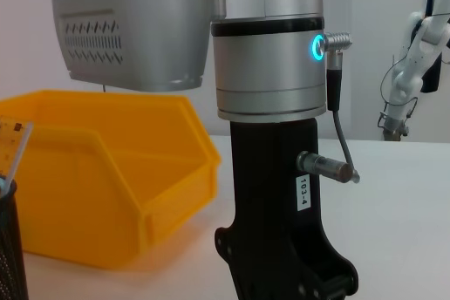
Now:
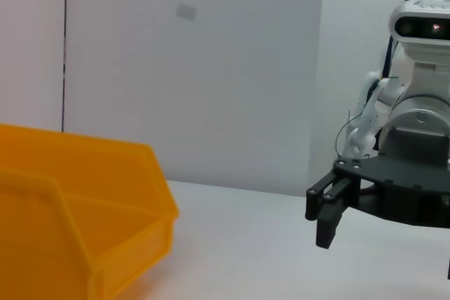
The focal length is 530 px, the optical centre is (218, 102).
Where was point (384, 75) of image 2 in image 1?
[427, 14]
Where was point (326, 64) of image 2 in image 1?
[365, 9]
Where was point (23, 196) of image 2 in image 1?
[69, 151]
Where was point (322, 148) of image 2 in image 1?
[367, 96]
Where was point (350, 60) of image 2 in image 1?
[390, 3]
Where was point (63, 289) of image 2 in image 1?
[116, 235]
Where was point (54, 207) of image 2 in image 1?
[99, 158]
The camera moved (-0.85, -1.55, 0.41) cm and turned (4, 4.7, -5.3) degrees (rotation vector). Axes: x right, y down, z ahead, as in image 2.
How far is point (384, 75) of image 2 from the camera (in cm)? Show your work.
Match in image 1: (427, 14)
Lens distortion: small
Corrected for the turn = (427, 14) rotated by (-4, -4.7, 5.3) degrees = (382, 71)
Parallax in y = 71 - 75 = -4 px, too small to triangulate
Estimated depth ≈ 204.4 cm
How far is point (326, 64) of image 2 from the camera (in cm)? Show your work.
Match in image 1: (365, 9)
Lens distortion: small
Corrected for the turn = (365, 9) rotated by (-4, -4.7, 5.3) degrees = (324, 60)
Parallax in y = 60 - 64 = -4 px, too small to triangulate
Estimated depth ≈ 231.0 cm
